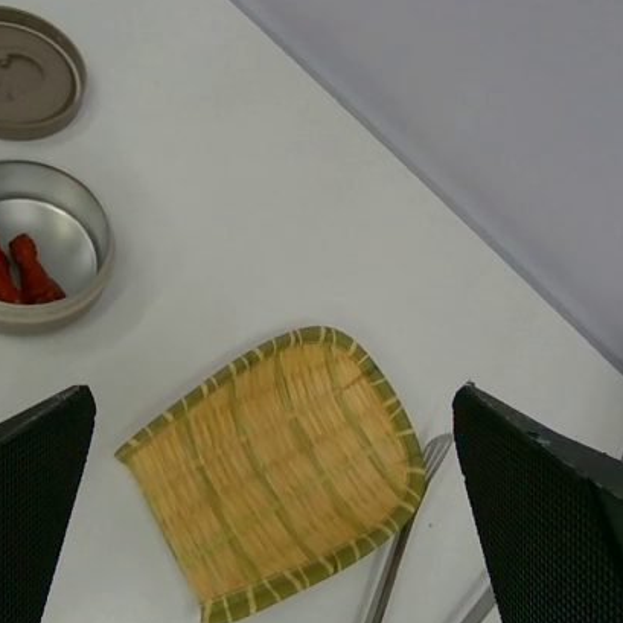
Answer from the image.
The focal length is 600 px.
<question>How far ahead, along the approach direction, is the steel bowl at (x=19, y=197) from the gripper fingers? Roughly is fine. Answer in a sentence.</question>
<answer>Measured along the approach axis, the fingertips are short of the steel bowl at (x=19, y=197) by 26cm.</answer>
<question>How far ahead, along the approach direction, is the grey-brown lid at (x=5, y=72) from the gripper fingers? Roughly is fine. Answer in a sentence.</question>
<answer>Measured along the approach axis, the fingertips are short of the grey-brown lid at (x=5, y=72) by 37cm.</answer>
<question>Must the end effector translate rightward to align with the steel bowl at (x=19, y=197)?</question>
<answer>no</answer>
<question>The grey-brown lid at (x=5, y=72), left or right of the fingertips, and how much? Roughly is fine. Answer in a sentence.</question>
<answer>The lateral move that lines the hand up with the grey-brown lid at (x=5, y=72) is 22cm to the left.</answer>
